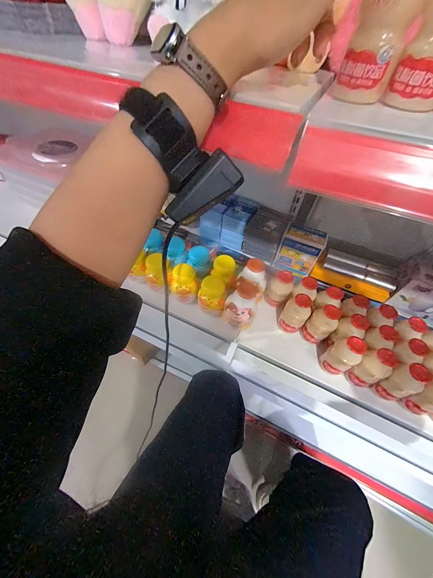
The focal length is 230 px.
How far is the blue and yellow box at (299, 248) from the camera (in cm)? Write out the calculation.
Edges: (312, 229), (293, 276)
True size ≈ 11.6 cm
Size in pixels = √((312 − 293)² + (276 − 229)²) = 51 px
Depth = focal length × true size / size in pixels = 230 × 11.6 / 51 = 52.3 cm
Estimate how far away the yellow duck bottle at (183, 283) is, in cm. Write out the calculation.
Edges: (183, 263), (183, 302)
True size ≈ 7.9 cm
Size in pixels = 302 − 263 = 39 px
Depth = focal length × true size / size in pixels = 230 × 7.9 / 39 = 46.6 cm
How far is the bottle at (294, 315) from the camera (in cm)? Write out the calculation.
Edges: (306, 294), (285, 332)
True size ≈ 8.1 cm
Size in pixels = √((306 − 285)² + (332 − 294)²) = 43 px
Depth = focal length × true size / size in pixels = 230 × 8.1 / 43 = 43.3 cm
